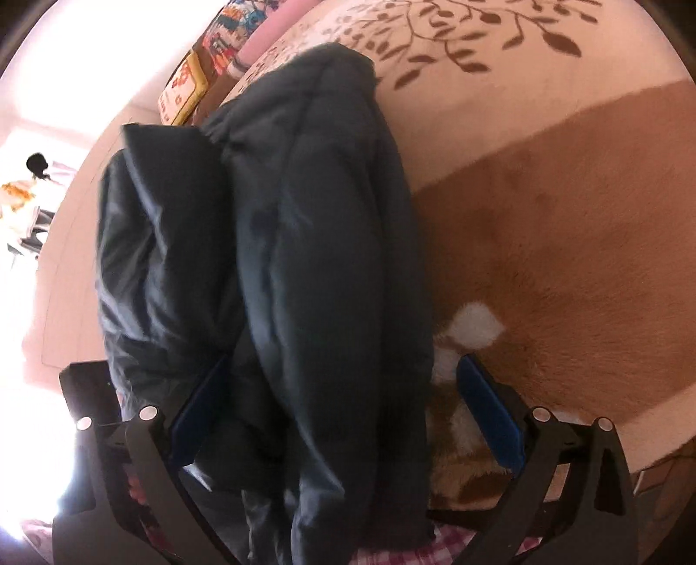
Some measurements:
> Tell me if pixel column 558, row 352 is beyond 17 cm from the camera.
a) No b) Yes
a) No
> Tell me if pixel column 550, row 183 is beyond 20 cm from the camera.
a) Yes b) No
b) No
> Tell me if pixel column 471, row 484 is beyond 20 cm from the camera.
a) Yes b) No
b) No
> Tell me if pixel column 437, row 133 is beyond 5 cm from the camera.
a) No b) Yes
b) Yes
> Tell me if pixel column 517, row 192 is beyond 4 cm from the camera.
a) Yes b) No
a) Yes
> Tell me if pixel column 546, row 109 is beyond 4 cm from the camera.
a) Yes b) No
a) Yes
